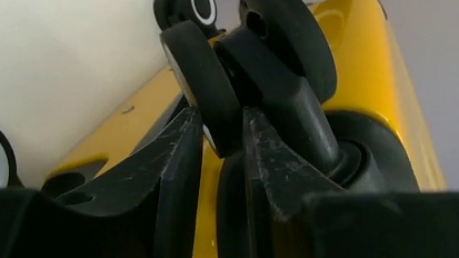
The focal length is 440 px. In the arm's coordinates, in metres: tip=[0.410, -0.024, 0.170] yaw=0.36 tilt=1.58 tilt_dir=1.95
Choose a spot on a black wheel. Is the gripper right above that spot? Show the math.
Black wheel: at (200, 76)
Where the gripper would land: (221, 116)
Error right in the image ≈ -0.016 m
Error up in the image ≈ 0.006 m
Image right, in the arm's axes = (cos(yaw), sin(yaw)) = (cos(0.36), sin(0.36)) = (0.936, 0.352)
Image up, in the arm's axes = (-sin(yaw), cos(yaw)) = (-0.352, 0.936)
Move = error right × image right + error up × image up = -0.016 × (0.936, 0.352) + 0.006 × (-0.352, 0.936) = (-0.017, 0.000) m
Goal = tip + move = (0.410, -0.024) + (-0.017, 0.000) = (0.393, -0.024) m
Length of the move = √((-0.017)² + 0.000²) = 0.017 m
Lined up (within 0.02 m)? 0.017 < 0.02, so yes
